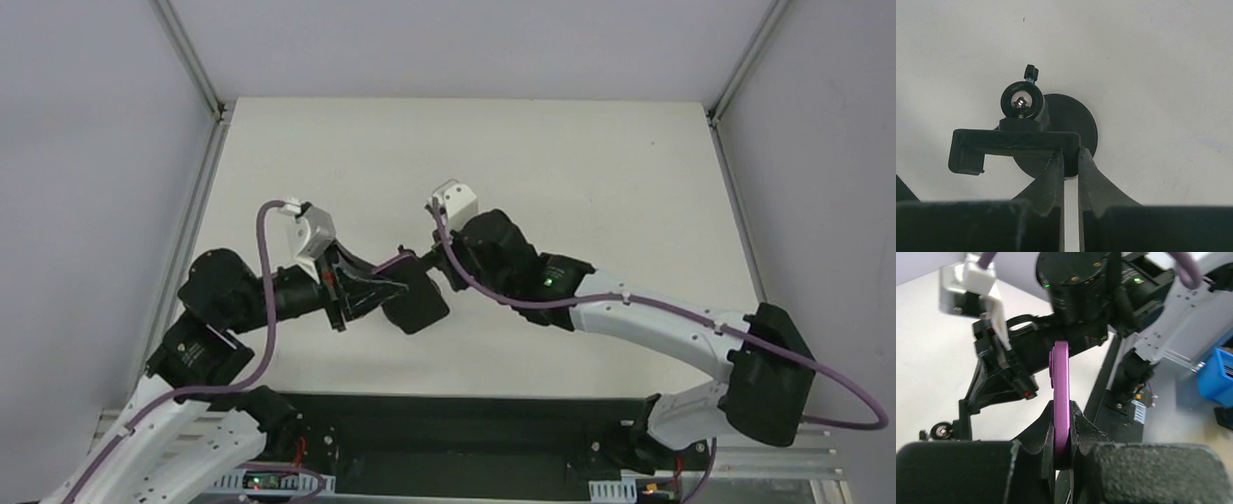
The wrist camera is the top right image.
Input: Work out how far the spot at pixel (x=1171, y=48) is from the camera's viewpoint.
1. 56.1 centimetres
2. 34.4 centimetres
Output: 2. 34.4 centimetres
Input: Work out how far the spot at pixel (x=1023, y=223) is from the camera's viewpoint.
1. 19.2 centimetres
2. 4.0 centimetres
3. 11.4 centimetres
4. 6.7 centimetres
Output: 2. 4.0 centimetres
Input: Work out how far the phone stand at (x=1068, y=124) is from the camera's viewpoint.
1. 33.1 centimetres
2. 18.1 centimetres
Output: 1. 33.1 centimetres
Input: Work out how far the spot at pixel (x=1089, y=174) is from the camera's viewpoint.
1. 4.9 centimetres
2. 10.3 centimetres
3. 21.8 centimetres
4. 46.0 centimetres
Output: 2. 10.3 centimetres
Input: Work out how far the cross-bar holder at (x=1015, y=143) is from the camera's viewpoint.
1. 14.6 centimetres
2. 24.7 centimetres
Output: 1. 14.6 centimetres
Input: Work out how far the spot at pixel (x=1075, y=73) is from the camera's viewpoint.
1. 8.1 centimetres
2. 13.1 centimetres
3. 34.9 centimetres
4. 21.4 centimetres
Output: 3. 34.9 centimetres
